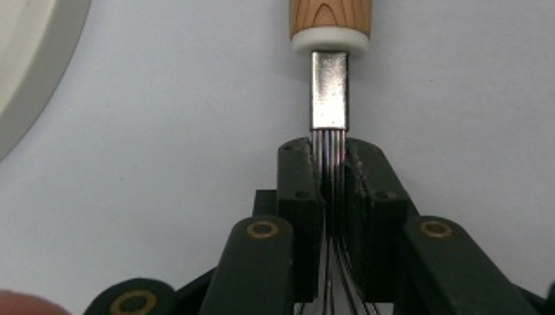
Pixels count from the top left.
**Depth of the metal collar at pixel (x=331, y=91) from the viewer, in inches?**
Looks like 3.5 in.

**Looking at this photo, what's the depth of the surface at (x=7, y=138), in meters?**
The surface at (x=7, y=138) sits about 0.129 m away.

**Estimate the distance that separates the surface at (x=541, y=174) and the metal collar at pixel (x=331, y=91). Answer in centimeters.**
Roughly 6.4 cm in a straight line.

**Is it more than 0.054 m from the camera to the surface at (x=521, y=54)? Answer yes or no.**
yes

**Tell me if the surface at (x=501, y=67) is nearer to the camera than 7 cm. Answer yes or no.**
no

